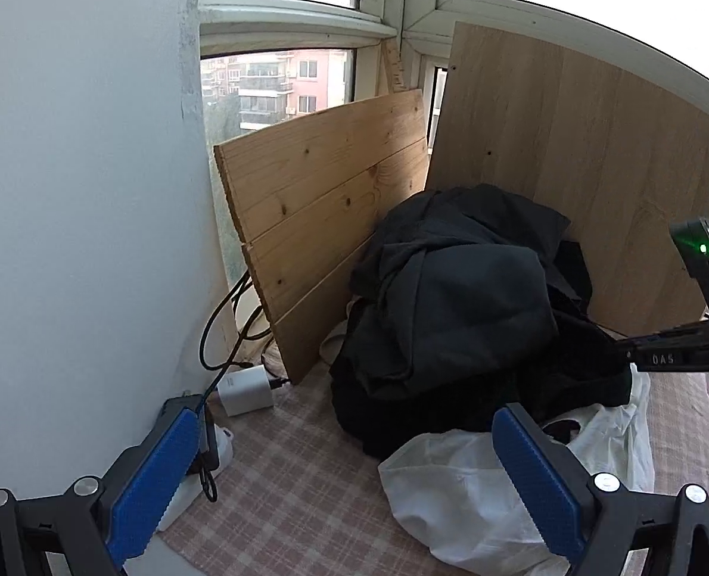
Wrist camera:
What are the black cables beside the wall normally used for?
Carrying electrical power or data
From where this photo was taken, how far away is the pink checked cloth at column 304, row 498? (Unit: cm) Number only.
30.5
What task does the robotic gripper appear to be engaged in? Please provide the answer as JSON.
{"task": "handling a pile of dark and white fabric items"}
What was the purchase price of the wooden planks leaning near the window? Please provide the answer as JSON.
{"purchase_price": null, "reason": "The price cannot be determined from the photo."}
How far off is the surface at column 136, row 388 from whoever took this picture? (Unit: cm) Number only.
25.8
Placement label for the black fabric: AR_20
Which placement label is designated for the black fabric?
The placement label designated for the black fabric is AR_20.
